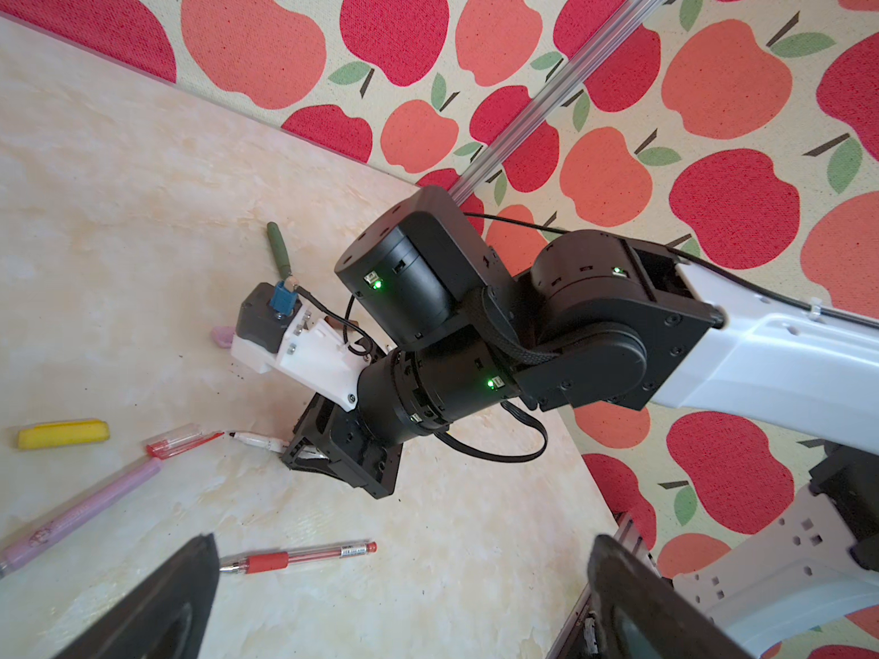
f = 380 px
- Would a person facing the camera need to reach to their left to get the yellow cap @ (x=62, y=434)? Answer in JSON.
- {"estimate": "no"}
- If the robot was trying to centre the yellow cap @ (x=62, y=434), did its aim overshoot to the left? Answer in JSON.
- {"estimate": "no"}
